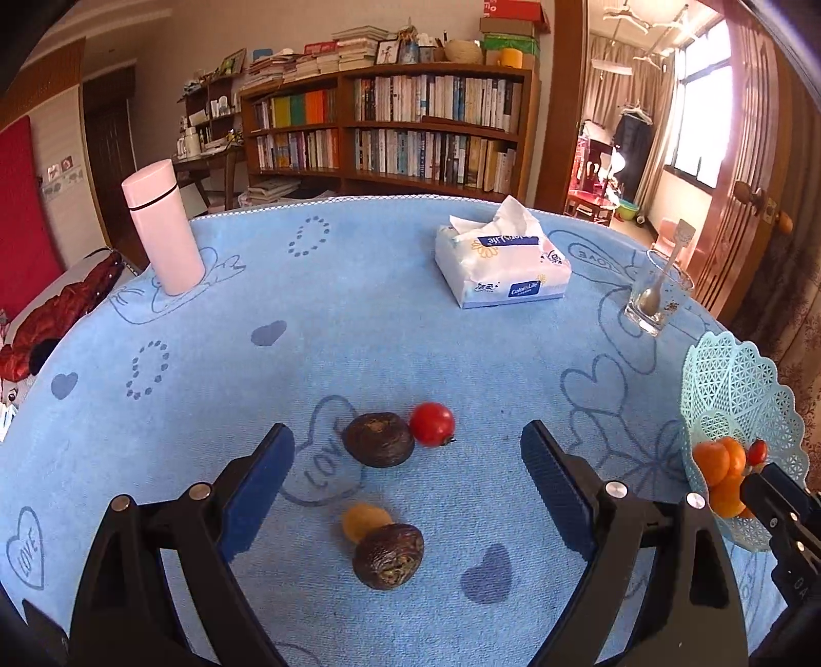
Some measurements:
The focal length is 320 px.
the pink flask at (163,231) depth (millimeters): 254
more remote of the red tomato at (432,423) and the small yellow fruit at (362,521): red tomato
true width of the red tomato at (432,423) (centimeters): 2.9
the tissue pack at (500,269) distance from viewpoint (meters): 0.274
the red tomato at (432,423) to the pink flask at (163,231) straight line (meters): 0.334
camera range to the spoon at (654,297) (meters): 0.264
